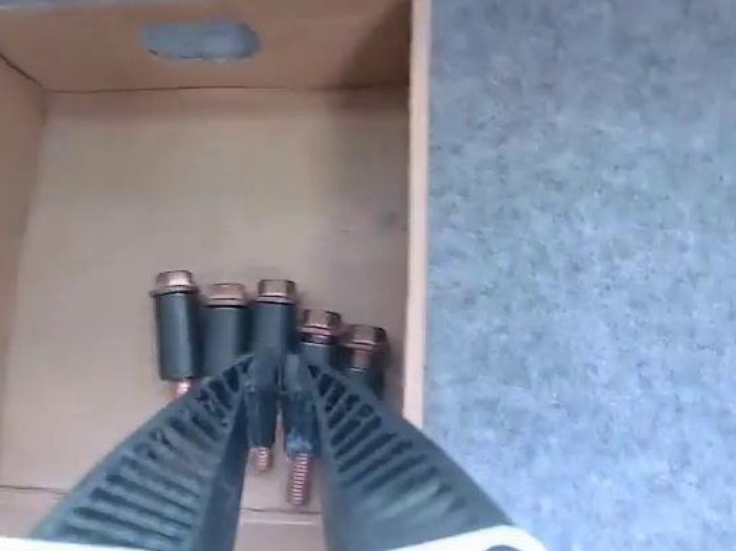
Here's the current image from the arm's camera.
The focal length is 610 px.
Depth-wise, which is further back, the spot at pixel (224,290) or the spot at pixel (343,464)?
Answer: The spot at pixel (224,290) is farther.
Estimate depth: the spot at pixel (158,351). Measure in meters.
Answer: Approximately 0.254 m.
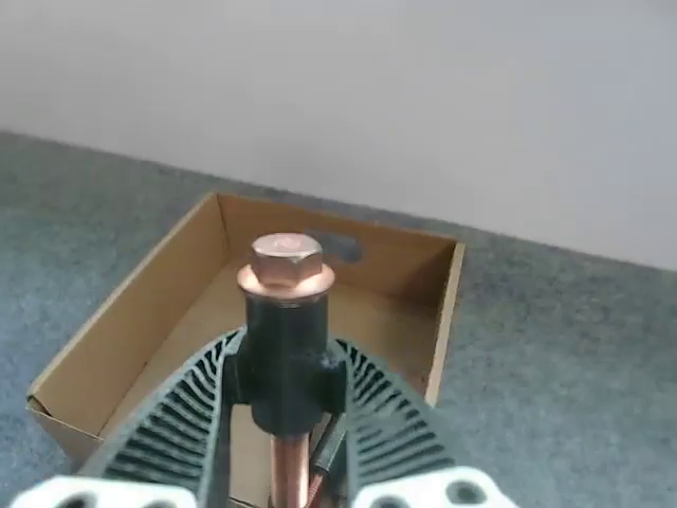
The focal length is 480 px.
Depth-wise, which is further back, the spot at pixel (20,194) or the spot at pixel (581,367)?
Answer: The spot at pixel (20,194) is farther.
Estimate depth: the spot at pixel (161,467). Measure in meters.
Answer: Approximately 0.080 m.
